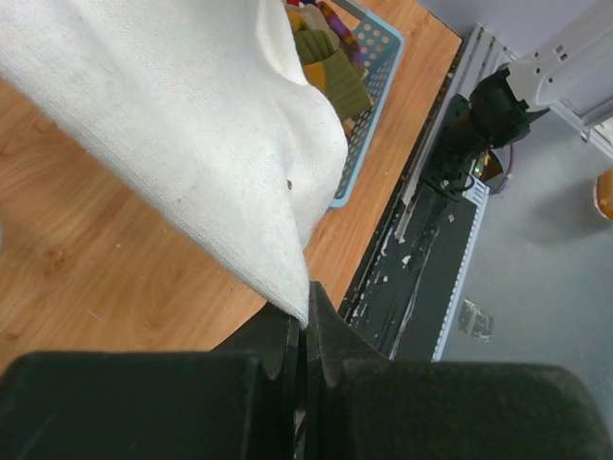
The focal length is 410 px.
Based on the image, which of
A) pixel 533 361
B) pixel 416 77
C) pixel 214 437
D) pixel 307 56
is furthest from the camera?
pixel 416 77

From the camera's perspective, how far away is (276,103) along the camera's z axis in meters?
0.116

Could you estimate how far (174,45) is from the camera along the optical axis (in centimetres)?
8.9

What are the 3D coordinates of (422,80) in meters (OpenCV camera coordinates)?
(0.190, -0.244, 0.679)

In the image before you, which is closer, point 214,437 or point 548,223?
point 214,437

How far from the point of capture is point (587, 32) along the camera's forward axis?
1.407 feet

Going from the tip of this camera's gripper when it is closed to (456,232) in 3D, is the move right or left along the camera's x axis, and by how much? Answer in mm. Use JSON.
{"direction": "right", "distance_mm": 216}

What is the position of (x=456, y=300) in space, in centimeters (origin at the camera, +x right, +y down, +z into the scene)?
(20.0, 9.4, 55.3)

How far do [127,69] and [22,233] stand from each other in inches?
14.83

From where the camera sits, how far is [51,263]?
1.243ft

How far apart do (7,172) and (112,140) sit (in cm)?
40.3

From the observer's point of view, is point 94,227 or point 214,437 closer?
point 214,437

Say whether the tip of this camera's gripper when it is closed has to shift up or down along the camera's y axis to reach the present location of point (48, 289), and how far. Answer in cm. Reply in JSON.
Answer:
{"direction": "down", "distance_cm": 3.4}

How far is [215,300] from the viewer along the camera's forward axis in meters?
0.429

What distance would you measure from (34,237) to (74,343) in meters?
0.106

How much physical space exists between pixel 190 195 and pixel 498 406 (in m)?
0.069

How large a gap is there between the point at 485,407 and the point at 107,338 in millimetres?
408

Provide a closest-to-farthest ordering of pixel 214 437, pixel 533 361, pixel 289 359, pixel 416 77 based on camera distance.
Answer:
pixel 214 437 → pixel 289 359 → pixel 533 361 → pixel 416 77

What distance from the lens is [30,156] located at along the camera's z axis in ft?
1.317

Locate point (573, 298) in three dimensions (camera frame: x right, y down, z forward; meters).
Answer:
(0.421, 0.108, 0.650)

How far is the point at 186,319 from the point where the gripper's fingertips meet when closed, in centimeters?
29.6

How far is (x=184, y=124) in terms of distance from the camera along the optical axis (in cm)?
8.7

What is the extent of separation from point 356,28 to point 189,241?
36.9cm

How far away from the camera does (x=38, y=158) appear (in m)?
0.404

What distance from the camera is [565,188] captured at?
739mm

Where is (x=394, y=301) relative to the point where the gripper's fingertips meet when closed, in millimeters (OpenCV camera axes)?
(111, 69, 367)

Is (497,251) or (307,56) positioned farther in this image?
(497,251)
